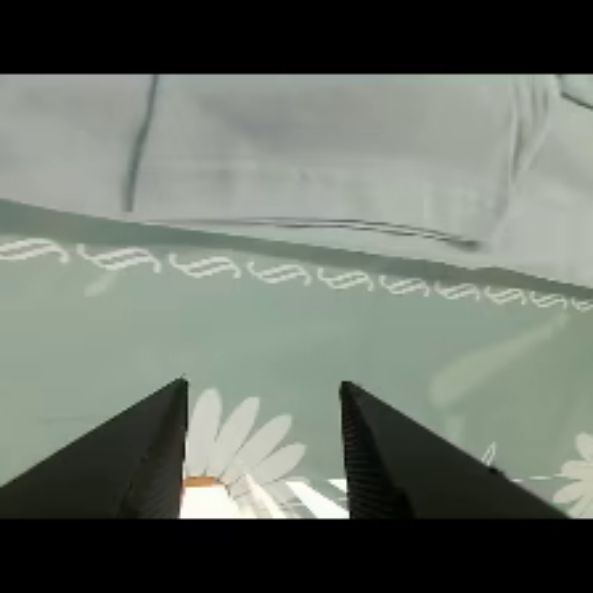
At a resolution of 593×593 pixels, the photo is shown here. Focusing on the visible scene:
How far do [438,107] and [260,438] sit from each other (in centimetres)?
17.0

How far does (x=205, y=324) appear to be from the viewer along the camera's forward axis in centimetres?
26.2

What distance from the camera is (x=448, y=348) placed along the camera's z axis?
0.332 meters

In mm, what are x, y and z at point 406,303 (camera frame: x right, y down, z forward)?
(63, -2, 310)

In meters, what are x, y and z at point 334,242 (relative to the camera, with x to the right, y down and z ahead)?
(0.026, -0.029, 0.281)

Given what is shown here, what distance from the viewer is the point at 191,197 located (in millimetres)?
246

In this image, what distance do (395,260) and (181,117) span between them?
12.2cm

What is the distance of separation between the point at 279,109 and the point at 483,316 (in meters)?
0.161

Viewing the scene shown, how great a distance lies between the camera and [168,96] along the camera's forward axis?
231mm

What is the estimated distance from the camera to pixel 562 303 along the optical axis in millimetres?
364

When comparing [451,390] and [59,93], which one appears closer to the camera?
[59,93]

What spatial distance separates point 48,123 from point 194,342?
100 millimetres

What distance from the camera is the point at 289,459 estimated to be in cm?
30.3

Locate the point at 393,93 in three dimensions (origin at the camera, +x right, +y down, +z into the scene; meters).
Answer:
(0.050, -0.092, 0.274)

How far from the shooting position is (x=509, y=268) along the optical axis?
1.106ft

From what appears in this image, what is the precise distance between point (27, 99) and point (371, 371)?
0.633 feet

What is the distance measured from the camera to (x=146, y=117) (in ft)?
0.754

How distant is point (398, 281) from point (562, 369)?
5.73 inches

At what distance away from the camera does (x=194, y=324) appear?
26.0 cm

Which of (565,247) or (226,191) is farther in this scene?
(565,247)

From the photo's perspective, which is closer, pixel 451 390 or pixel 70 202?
pixel 70 202
